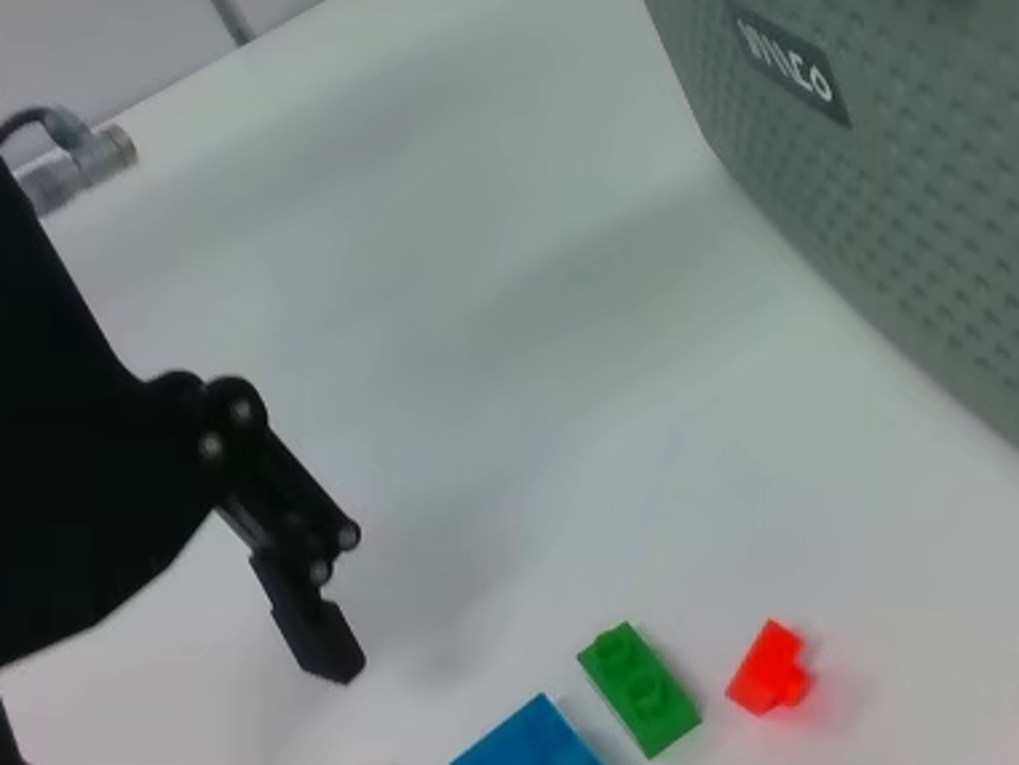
Prompt: Estimate how far from the lens the red block located at (x=774, y=680) is. Round it. Tell me briefly.
Response: 36 cm.

